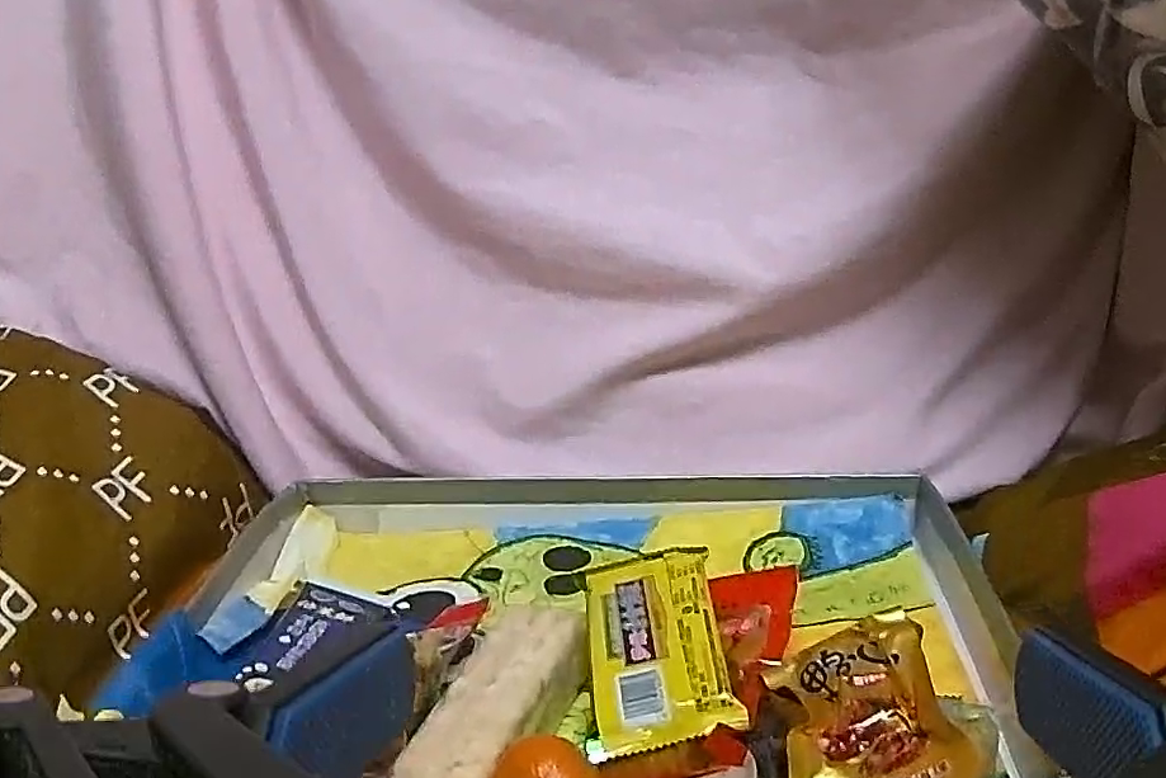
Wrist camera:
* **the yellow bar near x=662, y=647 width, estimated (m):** 0.051
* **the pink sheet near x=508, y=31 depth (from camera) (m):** 0.526
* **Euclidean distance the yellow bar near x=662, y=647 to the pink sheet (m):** 0.377
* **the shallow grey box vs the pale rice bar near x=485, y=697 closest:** pale rice bar
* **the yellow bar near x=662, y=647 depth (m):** 0.350
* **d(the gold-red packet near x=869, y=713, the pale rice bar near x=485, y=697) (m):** 0.139
